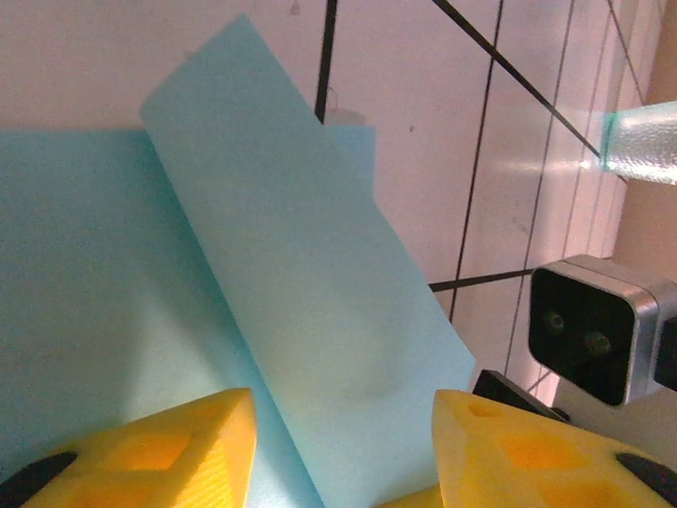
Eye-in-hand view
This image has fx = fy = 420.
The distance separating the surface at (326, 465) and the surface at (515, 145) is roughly 7.1 in.
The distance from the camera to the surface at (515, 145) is 8.4 in.
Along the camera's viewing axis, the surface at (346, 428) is 4.3 in out.
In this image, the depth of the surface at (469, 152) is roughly 6.9 in.
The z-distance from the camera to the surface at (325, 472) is 4.5 in.
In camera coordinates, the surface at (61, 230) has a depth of 2.7 in.
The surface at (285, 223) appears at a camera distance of 3.6 in.
